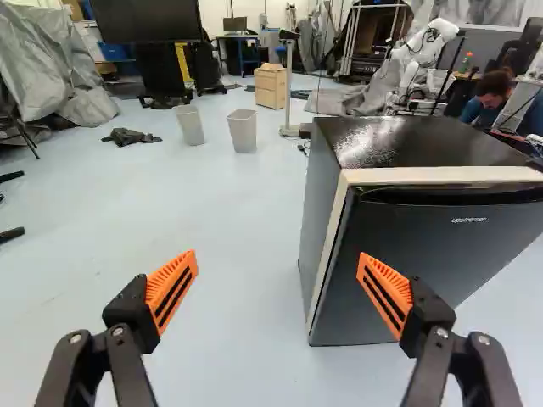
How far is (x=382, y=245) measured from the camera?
417 mm

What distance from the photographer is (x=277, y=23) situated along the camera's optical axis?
6164 millimetres

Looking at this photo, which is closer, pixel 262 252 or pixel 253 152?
pixel 262 252

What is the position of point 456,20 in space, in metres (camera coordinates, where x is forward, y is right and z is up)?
(2.392, 2.201, 2.368)

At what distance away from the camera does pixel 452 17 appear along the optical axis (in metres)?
2.39

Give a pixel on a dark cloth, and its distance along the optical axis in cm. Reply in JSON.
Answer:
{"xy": [129, 136], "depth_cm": 234.1}

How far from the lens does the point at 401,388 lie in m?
0.71

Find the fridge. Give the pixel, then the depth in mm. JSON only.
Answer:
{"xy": [423, 263], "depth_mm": 461}

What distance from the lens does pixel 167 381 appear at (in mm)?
712

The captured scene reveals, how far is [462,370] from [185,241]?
1.32m

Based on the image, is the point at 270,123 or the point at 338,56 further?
the point at 338,56

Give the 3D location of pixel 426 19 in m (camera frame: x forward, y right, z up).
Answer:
(2.455, 1.842, 2.406)

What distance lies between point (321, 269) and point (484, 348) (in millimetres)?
497

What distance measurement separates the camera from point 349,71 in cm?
495.4

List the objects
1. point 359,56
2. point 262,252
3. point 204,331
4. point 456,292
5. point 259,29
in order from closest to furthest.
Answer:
point 456,292, point 204,331, point 262,252, point 359,56, point 259,29

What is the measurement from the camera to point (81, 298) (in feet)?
3.10

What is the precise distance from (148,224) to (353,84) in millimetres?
5613

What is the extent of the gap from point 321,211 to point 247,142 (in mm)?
1765

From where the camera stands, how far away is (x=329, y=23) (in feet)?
19.52

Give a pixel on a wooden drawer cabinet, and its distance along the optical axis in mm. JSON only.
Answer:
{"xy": [270, 85], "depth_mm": 3183}
